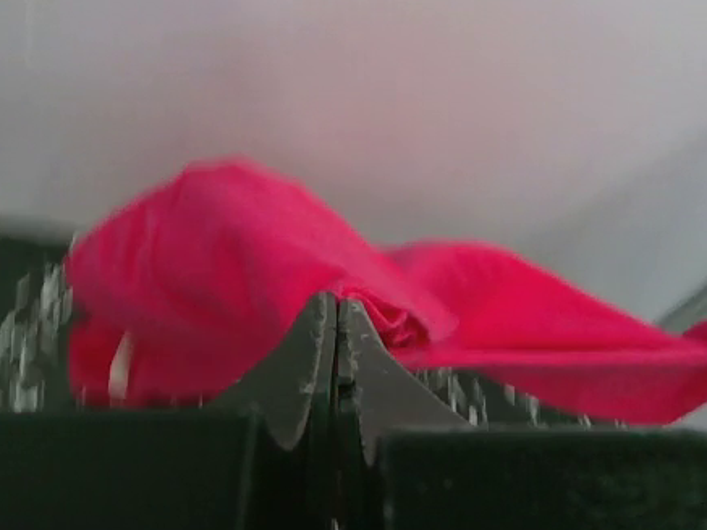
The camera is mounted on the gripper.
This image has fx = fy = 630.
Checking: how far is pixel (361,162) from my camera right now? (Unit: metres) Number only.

0.678

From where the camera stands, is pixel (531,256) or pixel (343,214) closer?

pixel (343,214)

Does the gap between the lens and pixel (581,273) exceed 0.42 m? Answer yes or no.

Yes.

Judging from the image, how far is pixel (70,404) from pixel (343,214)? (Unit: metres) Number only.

0.349

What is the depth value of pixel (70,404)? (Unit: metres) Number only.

0.585

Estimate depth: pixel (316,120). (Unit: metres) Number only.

0.624

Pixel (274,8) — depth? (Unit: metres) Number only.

0.525

